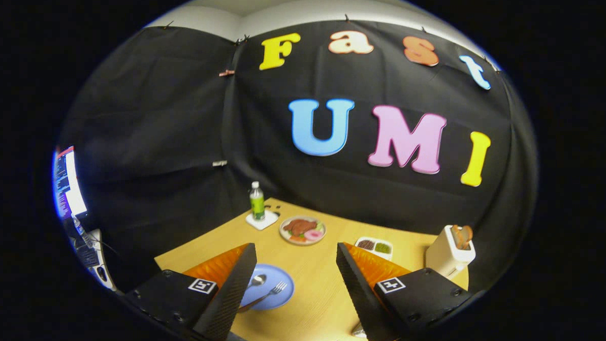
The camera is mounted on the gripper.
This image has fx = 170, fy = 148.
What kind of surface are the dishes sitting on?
They are on a light wood-colored table.
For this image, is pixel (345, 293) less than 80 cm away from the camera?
yep
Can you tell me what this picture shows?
A fisheye view past two gripper fingers shows a table with tableware, food and a bottle, in front of a black curtain decorated with colorful letters.
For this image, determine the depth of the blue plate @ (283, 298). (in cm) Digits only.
32
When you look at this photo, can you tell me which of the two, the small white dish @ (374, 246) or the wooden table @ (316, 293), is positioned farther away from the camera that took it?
small white dish
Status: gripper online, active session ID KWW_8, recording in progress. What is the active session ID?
KWW_8
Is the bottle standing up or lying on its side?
The bottle is standing upright.
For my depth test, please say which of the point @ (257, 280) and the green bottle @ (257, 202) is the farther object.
green bottle
